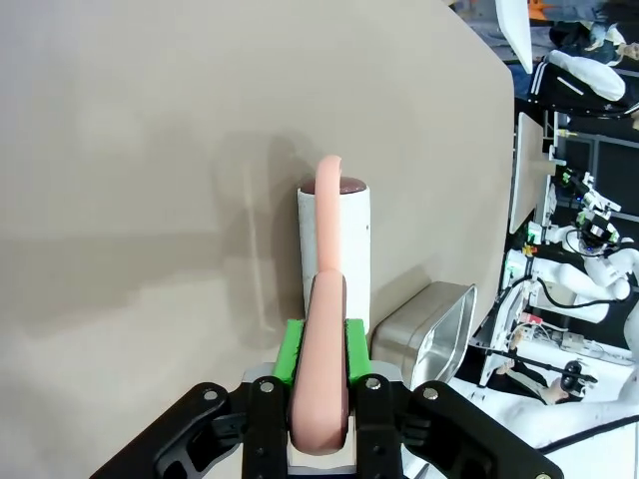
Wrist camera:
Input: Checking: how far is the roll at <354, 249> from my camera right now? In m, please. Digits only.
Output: 0.204
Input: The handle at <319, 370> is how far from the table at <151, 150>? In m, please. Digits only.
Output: 0.119
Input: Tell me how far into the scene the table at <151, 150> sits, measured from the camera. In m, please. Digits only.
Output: 0.149
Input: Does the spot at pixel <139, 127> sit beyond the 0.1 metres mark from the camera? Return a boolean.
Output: True
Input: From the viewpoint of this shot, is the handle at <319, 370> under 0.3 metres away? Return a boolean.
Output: True
